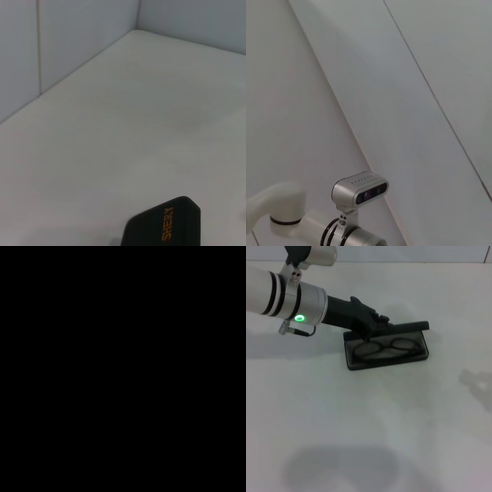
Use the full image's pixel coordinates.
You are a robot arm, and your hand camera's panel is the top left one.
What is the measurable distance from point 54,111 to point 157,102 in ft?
0.513

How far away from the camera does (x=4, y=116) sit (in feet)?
1.300

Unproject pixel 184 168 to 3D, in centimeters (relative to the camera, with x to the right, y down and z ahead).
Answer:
(7.2, 5.3, 37.3)

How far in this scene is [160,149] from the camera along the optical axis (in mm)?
394

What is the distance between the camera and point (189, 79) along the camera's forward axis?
0.553 meters

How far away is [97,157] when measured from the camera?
1.212 ft

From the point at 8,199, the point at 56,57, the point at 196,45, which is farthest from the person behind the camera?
the point at 196,45

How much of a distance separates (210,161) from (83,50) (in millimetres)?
281

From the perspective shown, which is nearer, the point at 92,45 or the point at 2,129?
the point at 2,129

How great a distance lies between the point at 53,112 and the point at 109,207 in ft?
0.568

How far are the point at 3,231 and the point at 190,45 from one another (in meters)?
0.542

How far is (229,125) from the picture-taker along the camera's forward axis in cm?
45.6

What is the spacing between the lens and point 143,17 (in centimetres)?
70.4

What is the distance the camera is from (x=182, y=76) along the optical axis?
22.09 inches

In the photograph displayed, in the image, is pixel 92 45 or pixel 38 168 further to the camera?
pixel 92 45

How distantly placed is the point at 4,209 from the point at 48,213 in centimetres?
4.3

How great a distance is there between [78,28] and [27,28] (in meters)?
0.127

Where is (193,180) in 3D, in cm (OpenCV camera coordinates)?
(7.9, 6.5, 35.9)

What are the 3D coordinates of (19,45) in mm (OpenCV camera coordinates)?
(-125, -93, 372)

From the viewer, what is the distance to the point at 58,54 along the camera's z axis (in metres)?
0.462

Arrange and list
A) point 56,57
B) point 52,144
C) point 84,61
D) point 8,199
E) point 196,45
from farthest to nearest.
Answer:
1. point 196,45
2. point 84,61
3. point 56,57
4. point 52,144
5. point 8,199

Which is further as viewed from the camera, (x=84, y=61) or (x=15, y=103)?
(x=84, y=61)

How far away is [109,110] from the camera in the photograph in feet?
1.470
